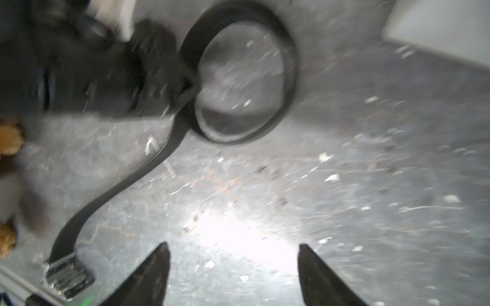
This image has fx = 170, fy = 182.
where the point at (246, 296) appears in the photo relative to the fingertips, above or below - Below
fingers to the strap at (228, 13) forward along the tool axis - 20.5 centimetres
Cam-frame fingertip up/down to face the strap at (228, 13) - Up
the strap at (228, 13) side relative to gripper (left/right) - Left
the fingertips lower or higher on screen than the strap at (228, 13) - Lower
